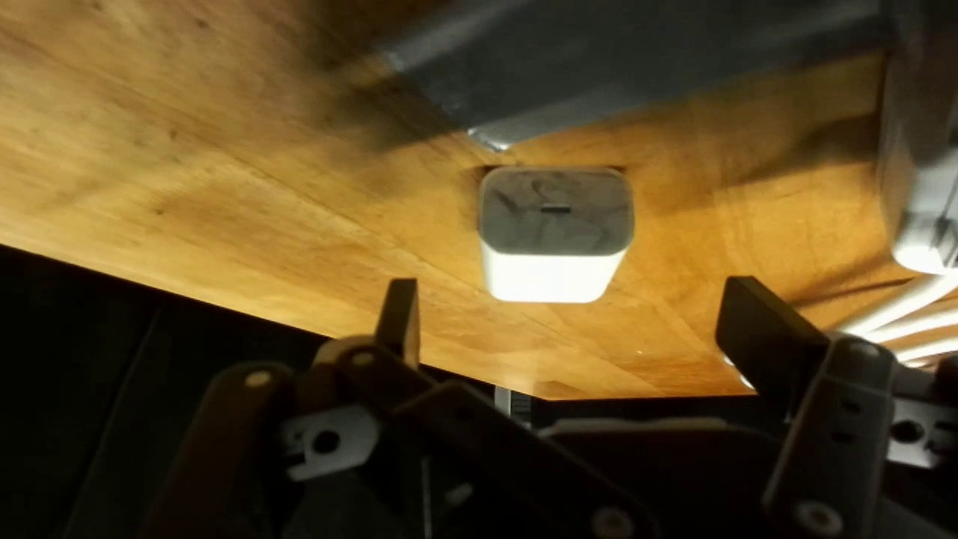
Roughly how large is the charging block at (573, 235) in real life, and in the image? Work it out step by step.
Real span: about 4.1 cm
Opposite edges: (479, 235), (633, 235)
Span in the image = 633 - 479 = 154 px
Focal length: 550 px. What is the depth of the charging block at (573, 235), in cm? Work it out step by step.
Distance from the camera = focal length * real span / span in the image = 550 * 4.1 / 154 = 14.6 cm
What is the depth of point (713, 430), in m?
0.094
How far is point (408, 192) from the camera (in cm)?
17.3
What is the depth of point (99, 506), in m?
0.269
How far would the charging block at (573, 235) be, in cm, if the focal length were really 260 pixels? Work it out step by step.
Distance from the camera = focal length * real span / span in the image = 260 * 4.1 / 154 = 6.9 cm
